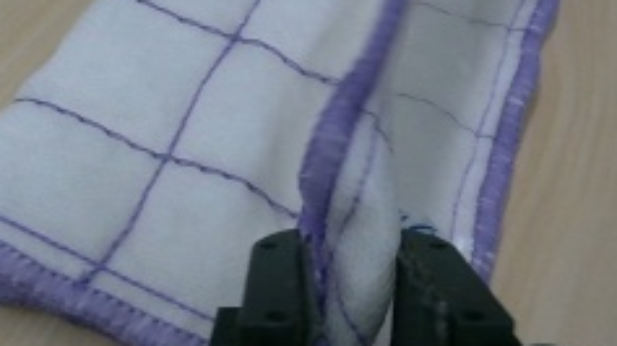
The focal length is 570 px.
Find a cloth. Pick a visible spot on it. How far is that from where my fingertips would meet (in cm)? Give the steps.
Where the fingertips would meet: at (352, 274), depth: about 11.4 cm
Cloth: at (282, 87), depth: about 16.4 cm
Ahead = object depth - fingertip depth = 16.4 - 11.4 = 5.0 cm
Right of the fingertips: about -1.6 cm
Down from the fingertips: about -5.1 cm
Total distance = sqrt(ahead^2 + right^2 + down^2) = sqrt(5.0^2 + (-1.6)^2 + (-5.1)^2) = 7.3 cm
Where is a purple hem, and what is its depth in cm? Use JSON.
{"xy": [493, 188], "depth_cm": 14.5}
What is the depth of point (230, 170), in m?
0.150
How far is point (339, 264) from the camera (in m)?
0.098
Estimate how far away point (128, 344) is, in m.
0.126
